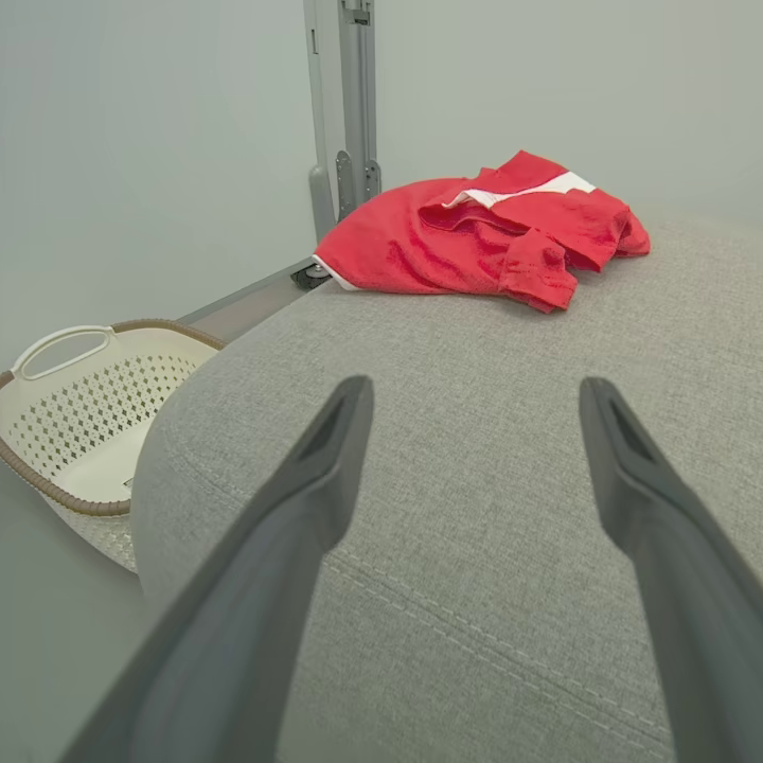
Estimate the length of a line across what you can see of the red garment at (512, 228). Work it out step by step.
Physical size ≈ 22.6 cm
Edges: (356, 210), (649, 245)
Size in the image = sqrt((649 - 356)^2 + (245 - 210)^2) = 295 px
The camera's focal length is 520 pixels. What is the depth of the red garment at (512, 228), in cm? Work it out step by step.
Distance from the camera = focal length * physical size / size in the image = 520 * 22.6 / 295 = 39.8 cm
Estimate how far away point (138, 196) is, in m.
0.689
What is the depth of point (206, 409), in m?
0.286
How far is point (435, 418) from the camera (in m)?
0.264
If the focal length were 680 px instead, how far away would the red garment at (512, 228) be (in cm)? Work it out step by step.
Distance from the camera = focal length * physical size / size in the image = 680 * 22.6 / 295 = 52.1 cm
